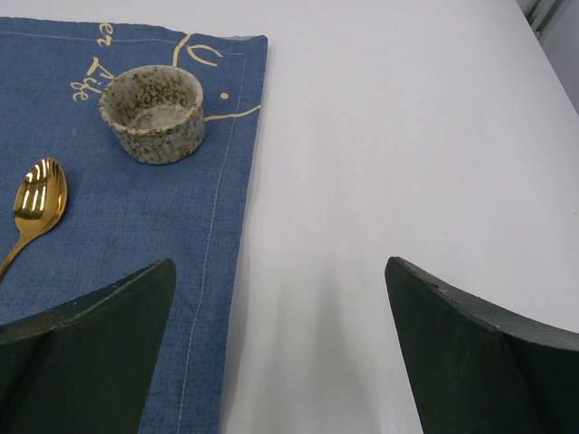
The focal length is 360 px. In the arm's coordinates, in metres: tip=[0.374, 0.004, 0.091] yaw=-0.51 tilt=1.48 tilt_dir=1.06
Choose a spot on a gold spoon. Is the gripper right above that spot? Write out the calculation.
Gold spoon: pixel (42, 192)
Where the gripper would land: (278, 324)
Offset right in the picture: about -0.155 m
Offset up in the picture: about 0.078 m
Picture right, in the arm's axes = (cos(yaw), sin(yaw)) = (cos(-0.51), sin(-0.51)) = (0.873, -0.488)
Picture up, in the arm's axes = (-sin(yaw), cos(yaw)) = (0.488, 0.873)
Move = offset right * picture right + offset up * picture up = -0.155 * (0.873, -0.488) + 0.078 * (0.488, 0.873) = (-0.097, 0.144) m
New position = tip + move = (0.374, 0.004) + (-0.097, 0.144) = (0.277, 0.148) m
Length of the move = sqrt((-0.097)^2 + 0.144^2) = 0.174 m
Lined up (within 0.02 m)? 0.174 >= 0.02, so no
